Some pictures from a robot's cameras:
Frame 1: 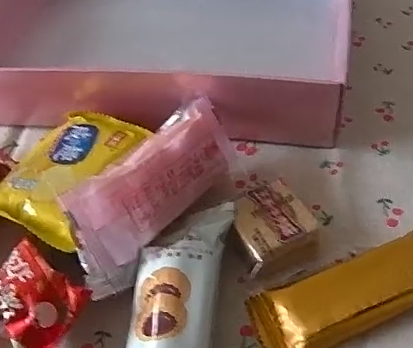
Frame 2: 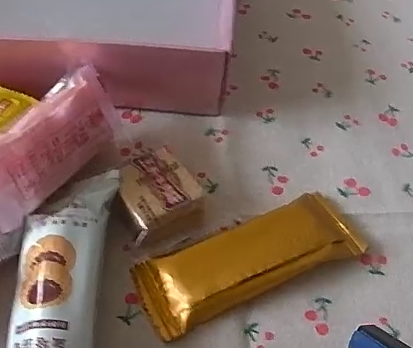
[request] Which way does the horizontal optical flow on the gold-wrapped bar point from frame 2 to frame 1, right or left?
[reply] right
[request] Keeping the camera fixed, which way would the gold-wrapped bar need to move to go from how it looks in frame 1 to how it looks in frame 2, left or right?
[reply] left
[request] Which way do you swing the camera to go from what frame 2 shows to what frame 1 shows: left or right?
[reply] left
